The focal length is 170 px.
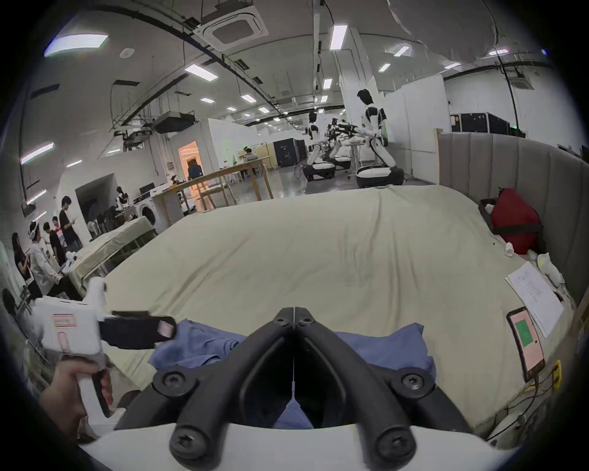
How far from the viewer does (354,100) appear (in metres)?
4.194

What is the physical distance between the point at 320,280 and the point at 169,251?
74.6 cm

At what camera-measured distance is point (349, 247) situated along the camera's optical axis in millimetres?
475

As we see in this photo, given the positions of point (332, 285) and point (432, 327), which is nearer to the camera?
point (432, 327)

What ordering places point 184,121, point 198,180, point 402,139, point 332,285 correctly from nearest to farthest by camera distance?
point 332,285, point 198,180, point 402,139, point 184,121

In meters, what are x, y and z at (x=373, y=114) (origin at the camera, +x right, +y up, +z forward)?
(1.015, 1.569, 1.747)

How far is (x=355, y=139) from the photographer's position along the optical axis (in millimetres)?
3325

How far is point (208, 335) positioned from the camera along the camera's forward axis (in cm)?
26.3

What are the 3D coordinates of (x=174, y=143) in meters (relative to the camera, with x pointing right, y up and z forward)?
(-5.399, 4.144, 5.857)

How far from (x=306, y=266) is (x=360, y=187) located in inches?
92.68

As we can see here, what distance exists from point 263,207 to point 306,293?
0.758m

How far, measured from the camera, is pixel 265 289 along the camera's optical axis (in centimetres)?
38.6

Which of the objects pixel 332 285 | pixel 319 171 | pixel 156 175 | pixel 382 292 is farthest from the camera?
pixel 156 175

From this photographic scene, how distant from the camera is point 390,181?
208.2 centimetres

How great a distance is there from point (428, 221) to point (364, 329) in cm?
48.6

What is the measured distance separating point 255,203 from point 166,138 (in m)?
8.135

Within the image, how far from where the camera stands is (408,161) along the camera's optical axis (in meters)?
2.580

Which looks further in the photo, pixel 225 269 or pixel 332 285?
pixel 225 269

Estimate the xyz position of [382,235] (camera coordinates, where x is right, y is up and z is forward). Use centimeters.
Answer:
(26.9, 0.1, 49.3)

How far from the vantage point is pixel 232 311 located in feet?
1.112

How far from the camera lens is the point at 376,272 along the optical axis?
36.4 centimetres

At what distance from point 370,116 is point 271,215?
2.040 meters

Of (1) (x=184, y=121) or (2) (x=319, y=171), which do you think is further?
(1) (x=184, y=121)
